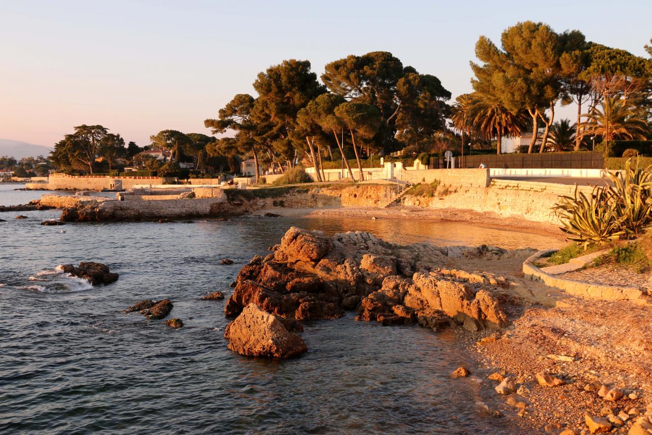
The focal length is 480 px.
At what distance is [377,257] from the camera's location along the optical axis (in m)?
18.3

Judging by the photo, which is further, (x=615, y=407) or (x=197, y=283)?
(x=197, y=283)

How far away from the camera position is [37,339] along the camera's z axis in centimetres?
1355

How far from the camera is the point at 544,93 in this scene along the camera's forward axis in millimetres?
51969

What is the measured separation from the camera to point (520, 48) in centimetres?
5266

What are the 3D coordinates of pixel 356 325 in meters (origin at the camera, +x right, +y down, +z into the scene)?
(0.89, 3.19, 14.19)

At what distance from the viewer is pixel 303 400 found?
9.67 meters

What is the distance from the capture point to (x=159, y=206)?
50.2m

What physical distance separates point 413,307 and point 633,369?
20.4 feet

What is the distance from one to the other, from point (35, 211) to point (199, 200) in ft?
69.4

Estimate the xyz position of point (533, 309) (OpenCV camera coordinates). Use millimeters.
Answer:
(5730, 2537, 13297)

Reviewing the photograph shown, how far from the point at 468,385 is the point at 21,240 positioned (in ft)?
109

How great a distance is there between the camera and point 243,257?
26.0m

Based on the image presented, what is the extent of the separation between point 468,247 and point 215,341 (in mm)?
14217

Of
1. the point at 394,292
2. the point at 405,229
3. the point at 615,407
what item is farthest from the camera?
the point at 405,229

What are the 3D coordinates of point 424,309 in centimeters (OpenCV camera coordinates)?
(294, 274, 1434)

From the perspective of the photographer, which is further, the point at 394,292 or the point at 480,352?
the point at 394,292

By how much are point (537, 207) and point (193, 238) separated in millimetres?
24783

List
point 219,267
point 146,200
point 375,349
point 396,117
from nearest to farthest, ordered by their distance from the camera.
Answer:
point 375,349
point 219,267
point 146,200
point 396,117

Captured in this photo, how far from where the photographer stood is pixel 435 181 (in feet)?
157

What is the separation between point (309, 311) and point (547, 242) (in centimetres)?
1712

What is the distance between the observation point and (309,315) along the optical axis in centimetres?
1494

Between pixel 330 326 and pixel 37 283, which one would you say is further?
pixel 37 283
